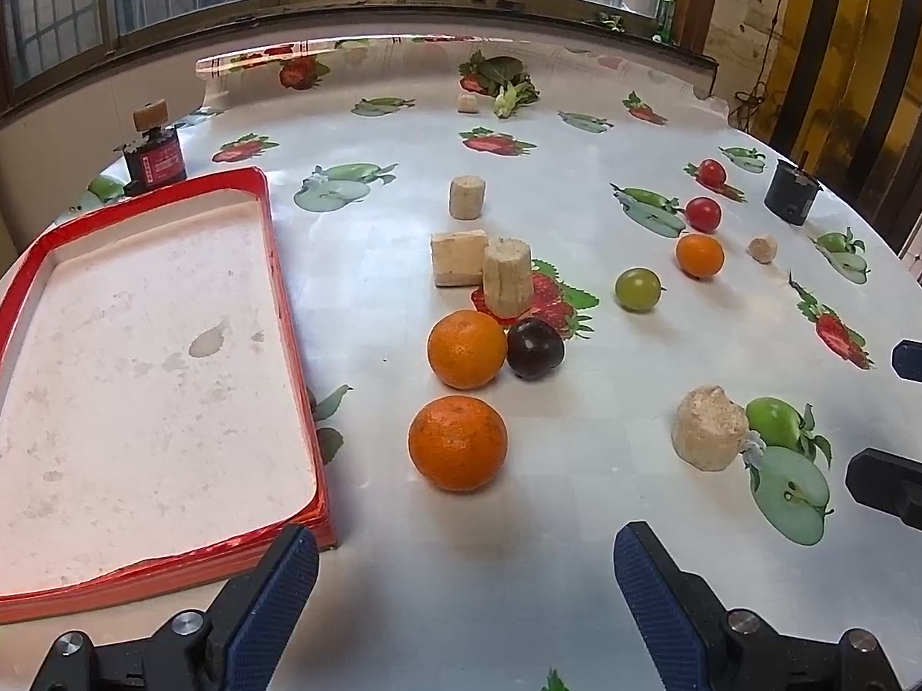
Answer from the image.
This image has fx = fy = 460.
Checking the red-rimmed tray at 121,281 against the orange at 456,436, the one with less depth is the orange.
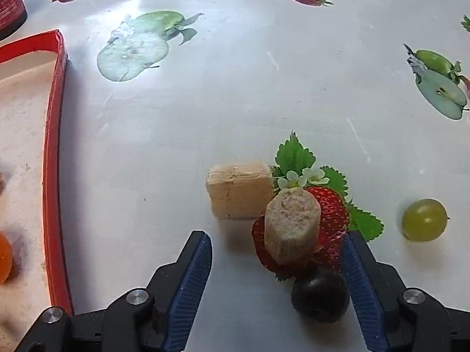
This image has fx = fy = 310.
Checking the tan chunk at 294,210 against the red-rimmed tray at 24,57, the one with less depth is the tan chunk.
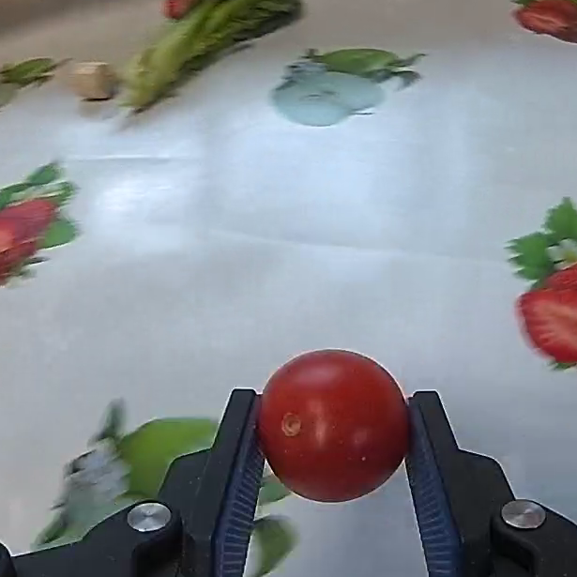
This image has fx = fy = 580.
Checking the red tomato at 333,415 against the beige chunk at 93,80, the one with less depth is the red tomato.
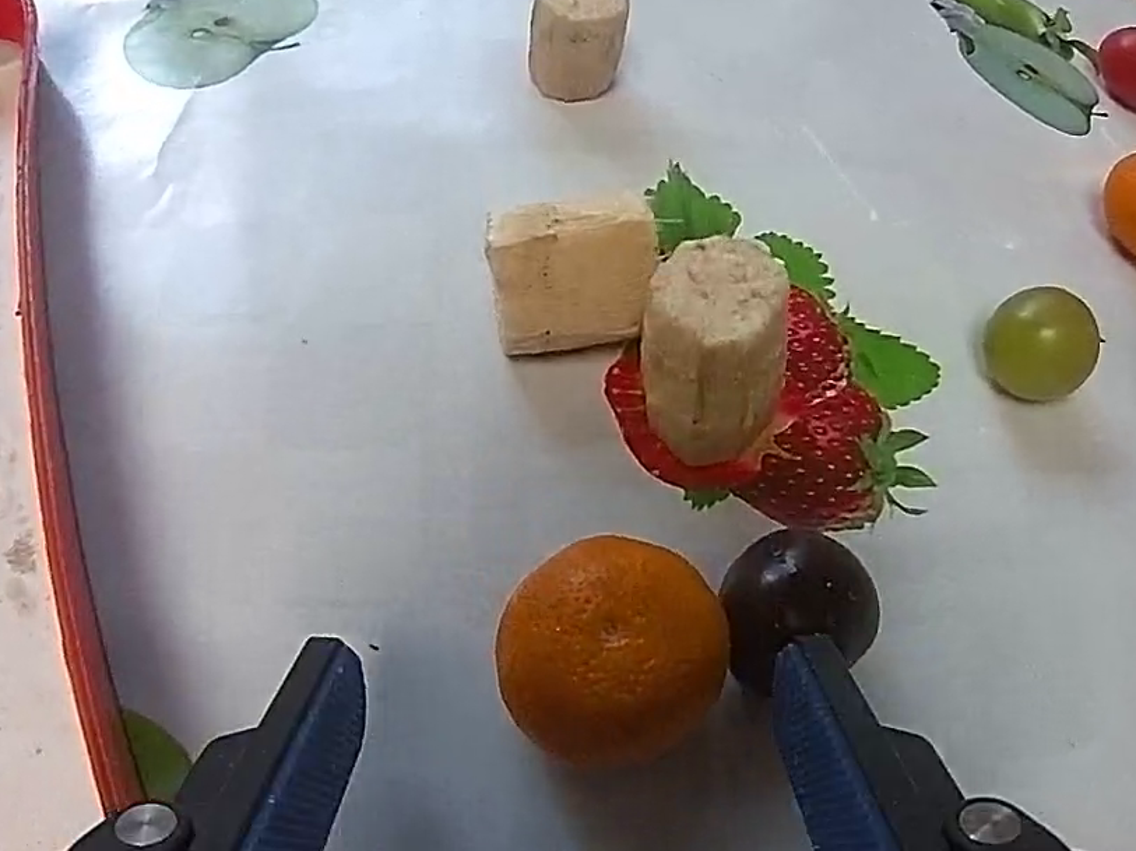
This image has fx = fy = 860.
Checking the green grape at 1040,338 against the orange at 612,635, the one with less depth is the orange.
